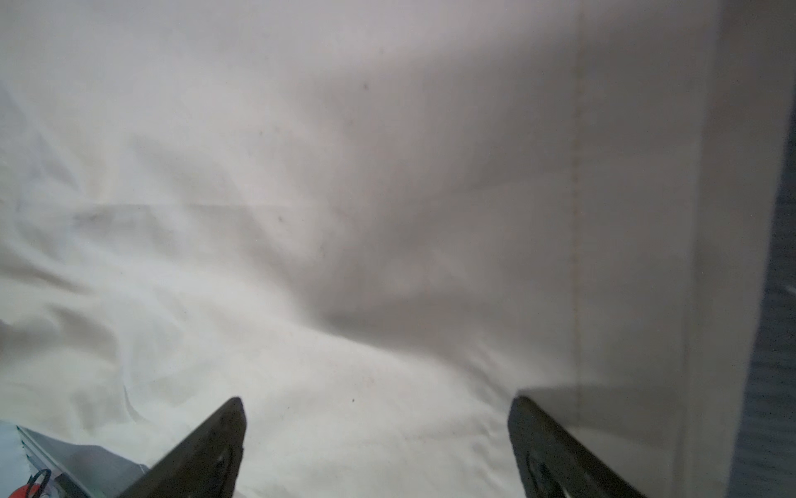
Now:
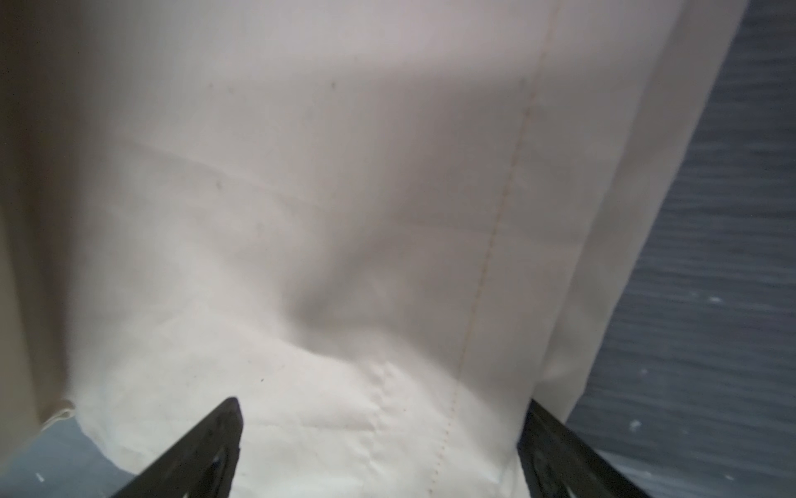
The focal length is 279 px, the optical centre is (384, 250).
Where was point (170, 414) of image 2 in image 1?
[143, 363]
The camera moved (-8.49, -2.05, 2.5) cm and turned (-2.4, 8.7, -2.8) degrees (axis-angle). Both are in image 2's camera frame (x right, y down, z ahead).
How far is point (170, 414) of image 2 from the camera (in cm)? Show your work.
Match in image 1: (143, 363)
Lens distortion: small, but non-square pixels can throw off triangulation
Depth by eye ≈ 13.6 cm
